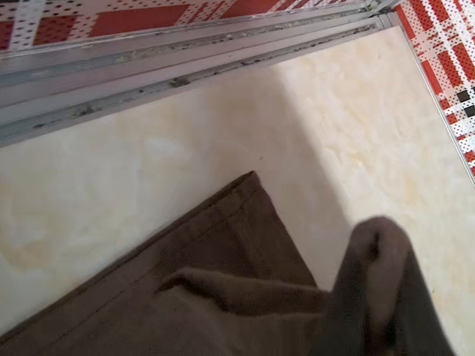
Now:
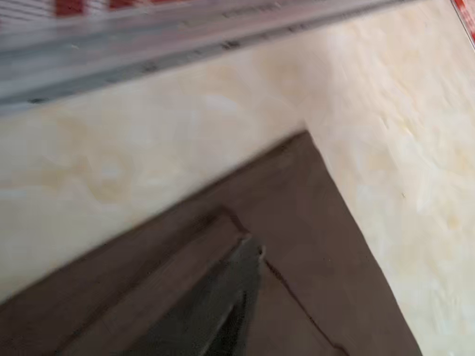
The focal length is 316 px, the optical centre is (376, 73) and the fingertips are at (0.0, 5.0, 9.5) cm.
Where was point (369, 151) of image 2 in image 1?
[321, 187]
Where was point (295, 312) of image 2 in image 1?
out of view
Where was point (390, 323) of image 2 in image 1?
out of view
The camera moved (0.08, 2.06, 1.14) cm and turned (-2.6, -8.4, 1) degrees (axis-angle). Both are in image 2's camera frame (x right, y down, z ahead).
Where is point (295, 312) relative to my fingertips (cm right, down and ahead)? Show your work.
In image 1: out of view, so can't triangulate
Estimated depth ≈ 22.2 cm
Right of the camera ≈ -5.7 cm
Down from the camera ≈ 15.8 cm
Offset = (right, down, depth) - fingertips = (-5.7, 15.8, 22.2) - (0.0, 5.0, 9.5) = (-5.7, 10.8, 12.7) cm
Would the fingertips close on that exact spot? no
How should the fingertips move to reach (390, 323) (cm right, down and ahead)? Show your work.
In image 1: out of view, so can't triangulate
Estimated depth ≈ 26.9 cm
Right of the camera ≈ 1.2 cm
Down from the camera ≈ 20.0 cm
Offset = (right, down, depth) - fingertips = (1.2, 20.0, 26.9) - (0.0, 5.0, 9.5) = (1.2, 15.0, 17.4) cm
Would the fingertips close on that exact spot? no
